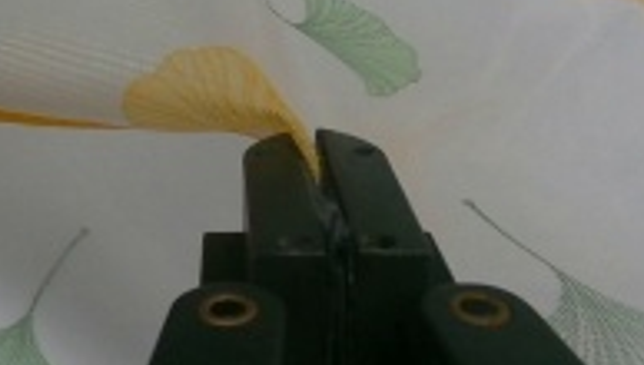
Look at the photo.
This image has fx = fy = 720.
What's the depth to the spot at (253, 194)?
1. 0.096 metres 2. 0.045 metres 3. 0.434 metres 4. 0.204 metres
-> 1. 0.096 metres
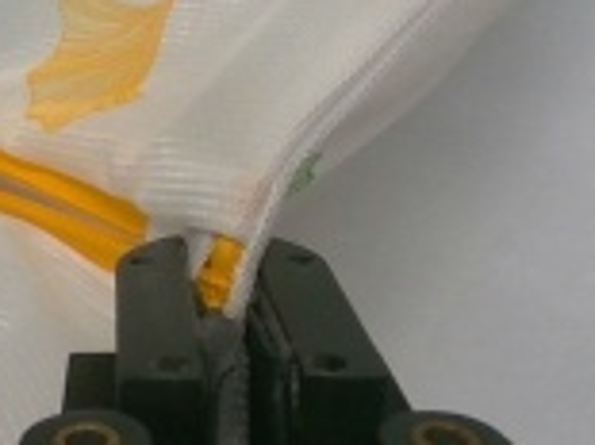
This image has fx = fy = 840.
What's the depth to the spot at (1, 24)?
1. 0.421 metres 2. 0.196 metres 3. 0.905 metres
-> 2. 0.196 metres
